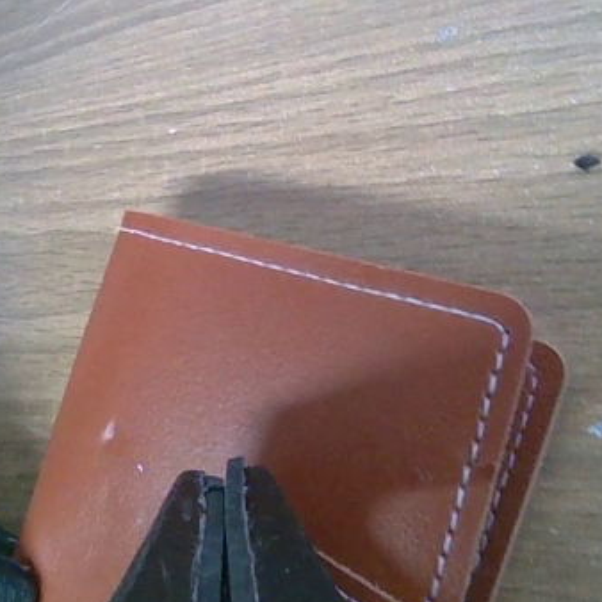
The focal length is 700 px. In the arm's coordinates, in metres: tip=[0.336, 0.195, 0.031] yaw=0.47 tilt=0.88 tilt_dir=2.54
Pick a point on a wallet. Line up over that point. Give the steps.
Wallet: at (394, 394)
Spot straight below the gripper: (295, 504)
Offset right in the image ≈ 0.022 m
Offset up in the image ≈ 0.016 m
Image right, in the arm's axes = (cos(yaw), sin(yaw)) = (cos(0.47), sin(0.47)) = (0.892, 0.453)
Image up, in the arm's axes = (-sin(yaw), cos(yaw)) = (-0.453, 0.892)
Move = offset right × image right + offset up × image up = 0.022 × (0.892, 0.453) + 0.016 × (-0.453, 0.892) = (0.012, 0.024) m
New position = tip + move = (0.336, 0.195) + (0.012, 0.024) = (0.348, 0.219) m
Distance to move = √(0.012² + 0.024²) = 0.027 m
Lined up before moving (within 0.02 m)? 0.027 ≥ 0.02, so no
